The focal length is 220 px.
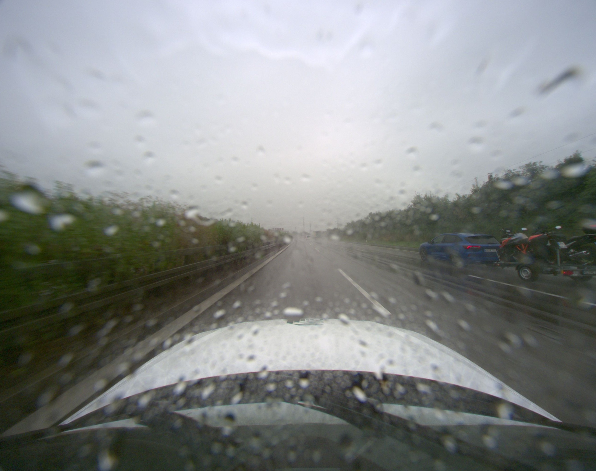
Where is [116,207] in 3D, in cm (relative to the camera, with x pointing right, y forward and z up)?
(-321, 386, 45)

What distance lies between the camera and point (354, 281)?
7.34m

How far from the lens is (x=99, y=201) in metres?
3.63

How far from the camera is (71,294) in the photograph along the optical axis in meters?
3.00

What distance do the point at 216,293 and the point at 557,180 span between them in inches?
1052

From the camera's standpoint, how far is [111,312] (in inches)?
156

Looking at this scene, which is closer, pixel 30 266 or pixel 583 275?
pixel 30 266

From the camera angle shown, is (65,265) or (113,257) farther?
(113,257)

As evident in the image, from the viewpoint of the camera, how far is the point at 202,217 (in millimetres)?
9499

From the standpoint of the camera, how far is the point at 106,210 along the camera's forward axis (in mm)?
3639

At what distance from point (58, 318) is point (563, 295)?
31.5ft

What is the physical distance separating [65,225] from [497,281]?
10.3 m

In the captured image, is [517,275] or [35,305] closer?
[35,305]

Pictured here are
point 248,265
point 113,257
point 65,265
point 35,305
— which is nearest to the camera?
point 35,305

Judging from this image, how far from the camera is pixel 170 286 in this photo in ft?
20.3

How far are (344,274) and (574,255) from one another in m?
6.26

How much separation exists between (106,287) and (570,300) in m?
9.30

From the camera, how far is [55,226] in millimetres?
3012

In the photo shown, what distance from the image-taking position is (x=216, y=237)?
9242 millimetres

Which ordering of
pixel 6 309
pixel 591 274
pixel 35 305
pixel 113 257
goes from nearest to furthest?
1. pixel 6 309
2. pixel 35 305
3. pixel 113 257
4. pixel 591 274

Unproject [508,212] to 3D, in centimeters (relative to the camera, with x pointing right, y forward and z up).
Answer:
(2100, 2269, 215)

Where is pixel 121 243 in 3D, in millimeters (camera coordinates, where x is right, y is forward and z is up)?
(-2974, 3660, -157)

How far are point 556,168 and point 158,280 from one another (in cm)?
2834
